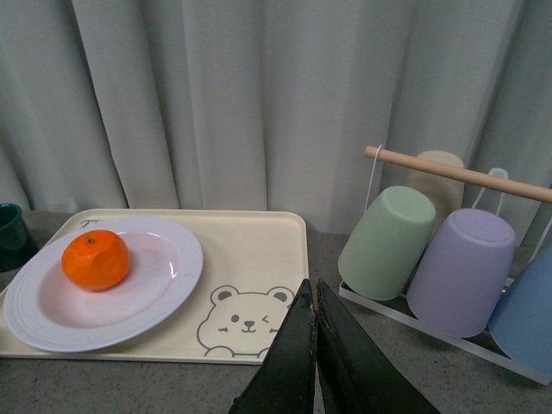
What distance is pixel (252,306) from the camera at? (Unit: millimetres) Its depth is about 415 mm.
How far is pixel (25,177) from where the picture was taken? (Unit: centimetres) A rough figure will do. 58 cm or so.
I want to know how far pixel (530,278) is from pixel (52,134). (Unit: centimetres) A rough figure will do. It comes to 60 cm.
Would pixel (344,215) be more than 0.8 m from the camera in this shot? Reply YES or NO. NO
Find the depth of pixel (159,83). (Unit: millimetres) It's about 455 mm away.
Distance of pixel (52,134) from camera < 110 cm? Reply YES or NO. YES
